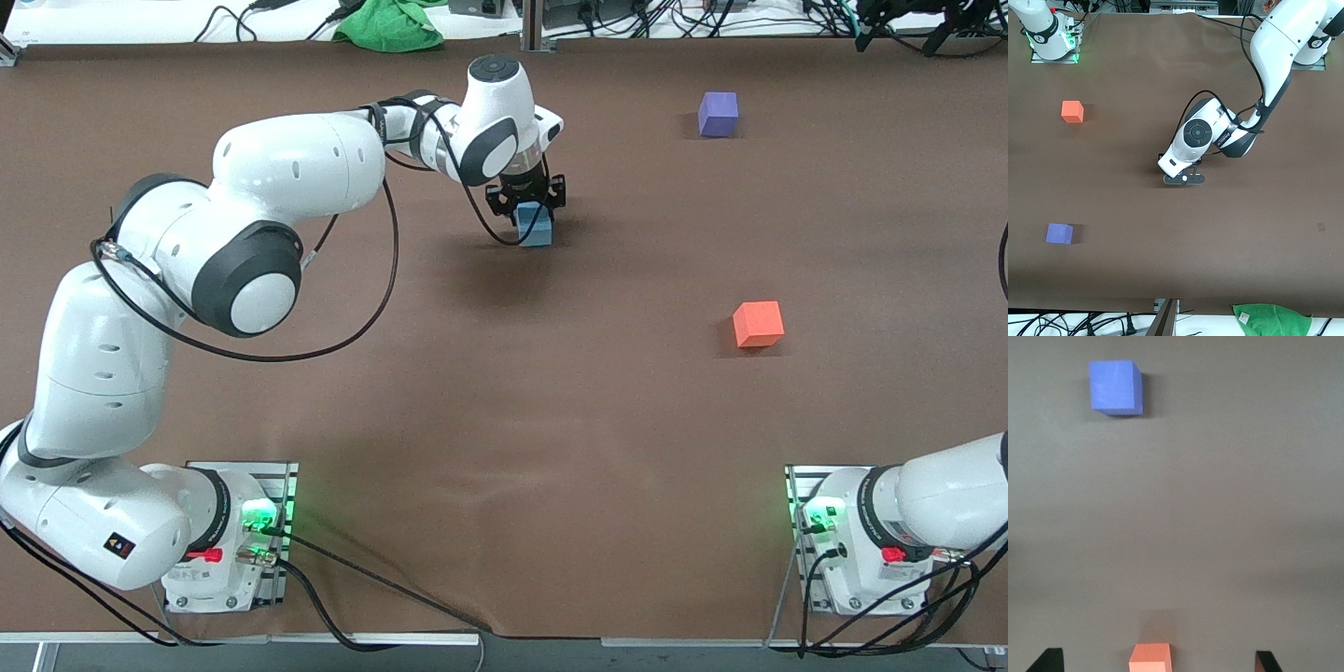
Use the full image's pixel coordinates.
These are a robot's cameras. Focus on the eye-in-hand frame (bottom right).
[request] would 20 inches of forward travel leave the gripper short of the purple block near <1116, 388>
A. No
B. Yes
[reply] A
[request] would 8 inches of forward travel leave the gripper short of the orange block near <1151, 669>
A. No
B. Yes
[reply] B
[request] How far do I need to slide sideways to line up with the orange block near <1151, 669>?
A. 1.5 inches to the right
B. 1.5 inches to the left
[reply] B
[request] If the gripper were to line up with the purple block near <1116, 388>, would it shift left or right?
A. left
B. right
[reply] A
